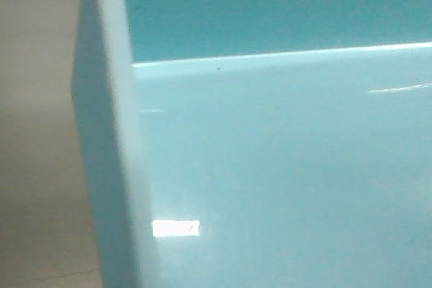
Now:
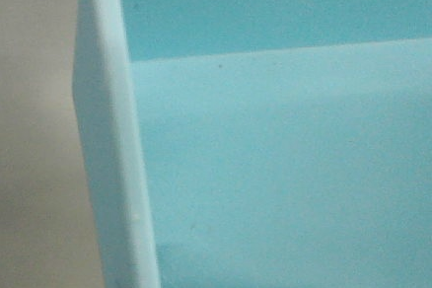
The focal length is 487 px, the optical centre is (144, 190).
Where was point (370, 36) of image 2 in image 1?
[375, 35]
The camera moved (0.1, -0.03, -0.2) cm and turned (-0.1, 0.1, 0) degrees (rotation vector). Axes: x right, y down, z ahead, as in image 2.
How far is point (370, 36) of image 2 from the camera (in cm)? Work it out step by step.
In image 1: (375, 35)
Lens distortion: small
Corrected for the turn = (375, 35) rotated by (0.1, -0.1, 0) degrees = (374, 34)
Disparity in x = 374 - 370 = 4 px, too small to triangulate
Depth by eye ≈ 21.2 cm
